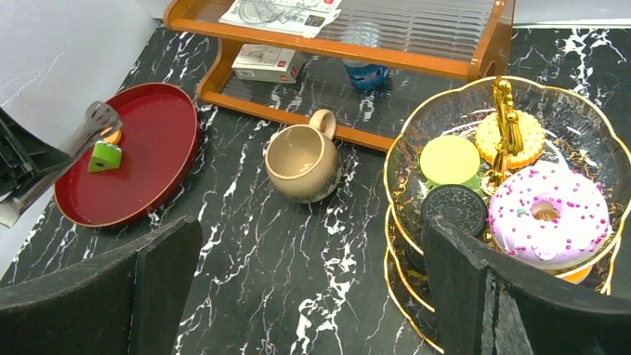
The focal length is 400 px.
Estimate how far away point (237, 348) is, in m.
0.525
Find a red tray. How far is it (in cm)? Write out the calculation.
Position in the image: (103, 199)
Opposite edges: (91, 226), (178, 88)
Apparent size = sqrt((178 - 91)**2 + (226 - 88)**2) = 163 px
Physical size ~ 29.3 cm
Distance from the camera = focal length * physical size / apparent size = 400 * 29.3 / 163 = 71.9 cm
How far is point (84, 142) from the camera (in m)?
0.528
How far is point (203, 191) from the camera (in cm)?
66.2
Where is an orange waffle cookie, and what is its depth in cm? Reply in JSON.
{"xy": [532, 132], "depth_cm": 29.3}
